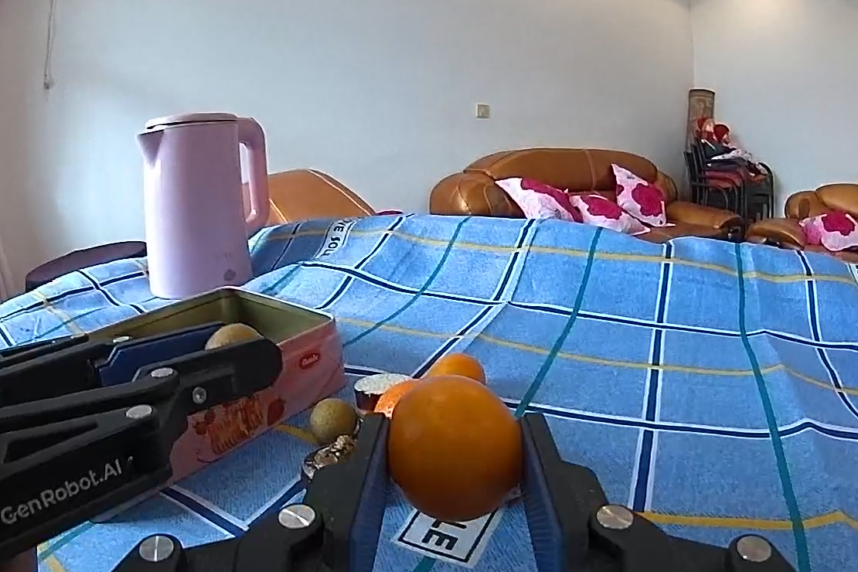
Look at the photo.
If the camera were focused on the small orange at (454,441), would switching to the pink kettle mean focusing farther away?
Yes.
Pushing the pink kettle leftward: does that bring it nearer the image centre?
No.
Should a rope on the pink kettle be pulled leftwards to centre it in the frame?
No.
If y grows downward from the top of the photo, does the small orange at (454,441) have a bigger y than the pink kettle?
Yes.
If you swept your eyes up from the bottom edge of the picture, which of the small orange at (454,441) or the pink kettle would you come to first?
The small orange.
